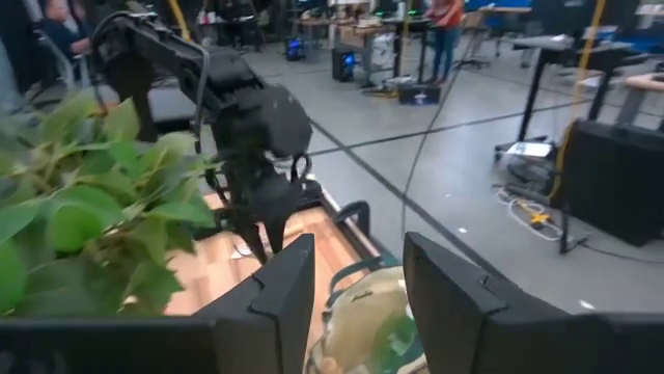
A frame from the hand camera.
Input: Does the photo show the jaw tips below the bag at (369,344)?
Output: no
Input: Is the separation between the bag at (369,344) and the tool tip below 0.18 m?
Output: no
